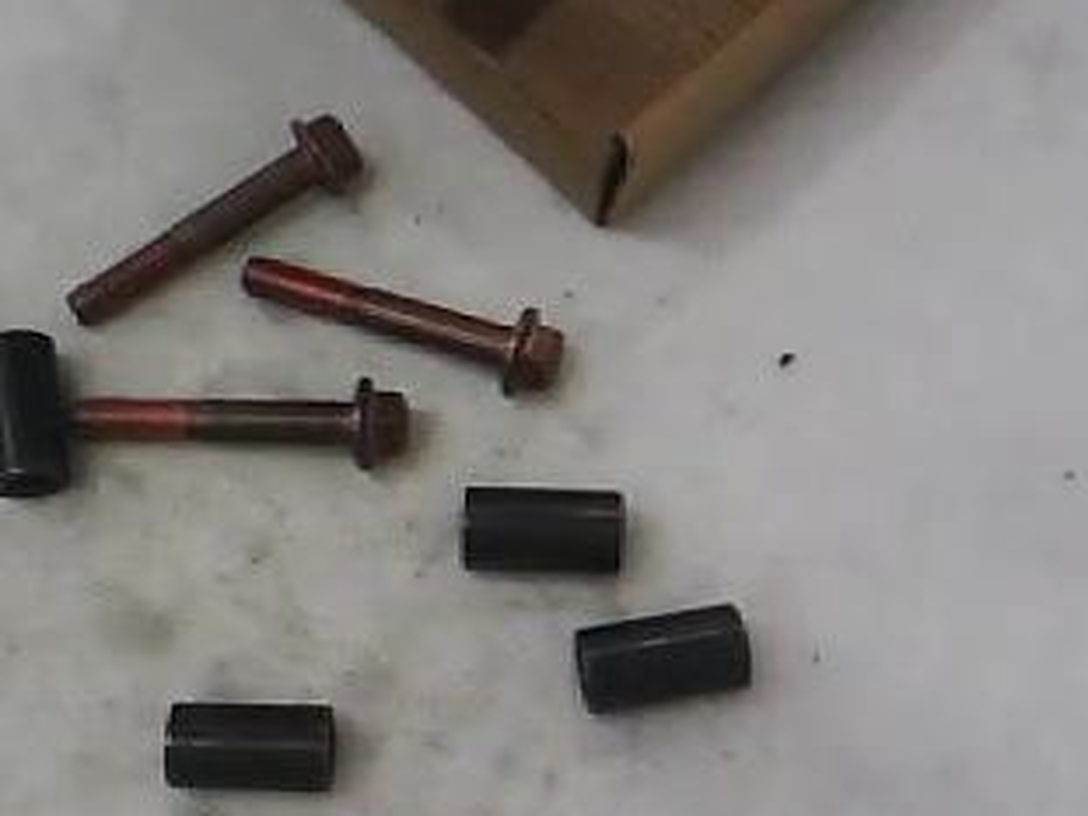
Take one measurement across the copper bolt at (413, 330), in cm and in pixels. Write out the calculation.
Real size ≈ 6.8 cm
Edges: (273, 303), (561, 359)
Apparent size = √((561 − 273)² + (359 − 303)²) = 293 px
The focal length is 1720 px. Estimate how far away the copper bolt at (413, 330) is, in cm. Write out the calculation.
Depth = focal length × real size ÷ apparent size = 1720 × 6.8 ÷ 293 = 39.9 cm
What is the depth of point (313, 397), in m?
0.38
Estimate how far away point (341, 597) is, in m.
0.37
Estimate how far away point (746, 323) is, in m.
0.38
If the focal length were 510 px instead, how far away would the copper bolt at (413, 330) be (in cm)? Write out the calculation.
Depth = focal length × real size ÷ apparent size = 510 × 6.8 ÷ 293 = 11.8 cm
